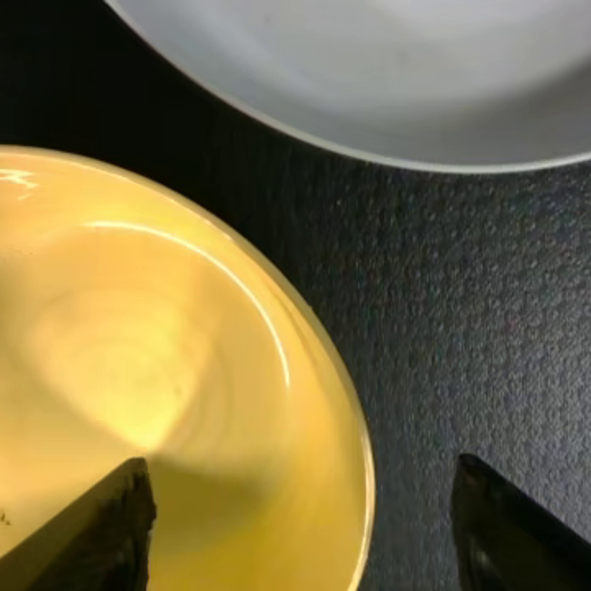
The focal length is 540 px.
Only counting the approach direction, the yellow bowl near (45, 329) is forward of the fingertip plane by 5 cm.
Seen from the wrist camera, the yellow bowl is offset from the fingertips by 7 cm left.
